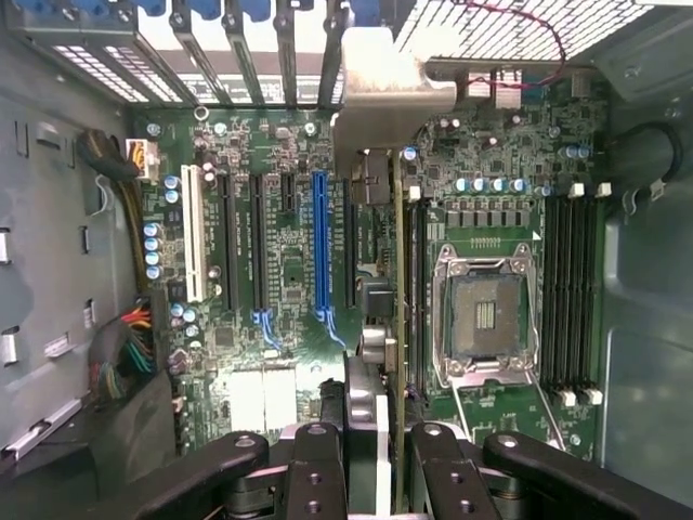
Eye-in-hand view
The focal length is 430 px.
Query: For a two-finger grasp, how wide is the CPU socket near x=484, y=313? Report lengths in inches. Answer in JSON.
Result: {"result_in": 3.0}
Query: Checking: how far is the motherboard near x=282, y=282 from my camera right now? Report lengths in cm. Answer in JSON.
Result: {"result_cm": 28.7}
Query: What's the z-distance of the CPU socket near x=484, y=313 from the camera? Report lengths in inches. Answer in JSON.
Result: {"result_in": 11.9}
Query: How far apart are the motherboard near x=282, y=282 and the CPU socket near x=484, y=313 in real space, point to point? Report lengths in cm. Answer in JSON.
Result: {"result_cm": 14.4}
